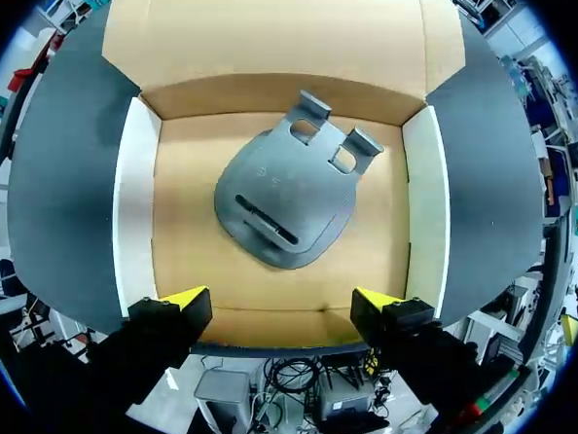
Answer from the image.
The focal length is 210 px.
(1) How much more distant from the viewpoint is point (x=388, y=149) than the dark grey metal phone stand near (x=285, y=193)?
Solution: 0.022 metres
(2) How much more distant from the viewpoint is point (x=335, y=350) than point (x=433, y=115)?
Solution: 0.038 metres
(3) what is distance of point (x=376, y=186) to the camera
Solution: 0.131 metres
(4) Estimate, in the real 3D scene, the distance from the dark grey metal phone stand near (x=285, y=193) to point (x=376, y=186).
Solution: 0.065 metres
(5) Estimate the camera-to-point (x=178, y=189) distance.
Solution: 0.123 metres
